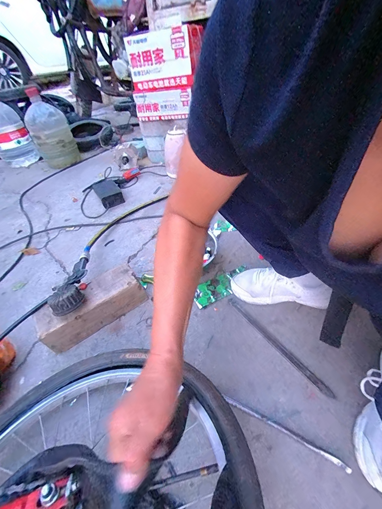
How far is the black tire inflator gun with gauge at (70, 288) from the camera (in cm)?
60.4
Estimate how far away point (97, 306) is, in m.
0.555
